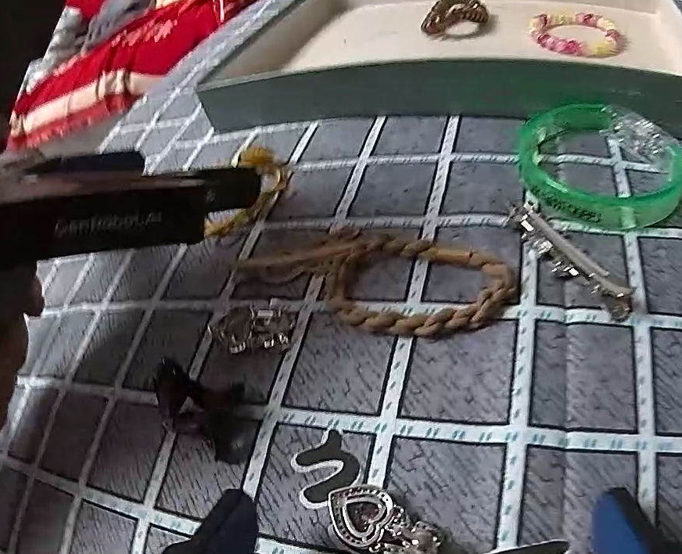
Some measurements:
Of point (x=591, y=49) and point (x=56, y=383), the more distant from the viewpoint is point (x=591, y=49).
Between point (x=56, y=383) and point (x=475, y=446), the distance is 192 mm.
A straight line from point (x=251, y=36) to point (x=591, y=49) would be 227 mm long.
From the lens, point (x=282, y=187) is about 231 mm away.
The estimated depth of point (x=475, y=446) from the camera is 126 mm.
